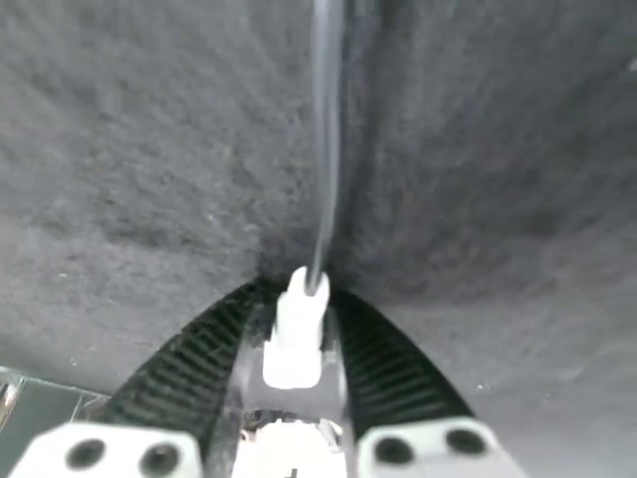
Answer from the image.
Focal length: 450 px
How far does the small white plug at column 297, row 338 lie from the point of view of this shot? No need to be exact. 12 centimeters.
For this image, determine the depth of the spot at column 328, row 428. No need to be exact. 24 centimeters.
Based on this photo, what's the distance between the small white plug at column 297, row 338 and the spot at column 328, row 428? No need to be exact. 14 centimeters.
The spot at column 468, row 457 to the spot at column 577, row 304, how far? No need to be exact. 4 centimeters.
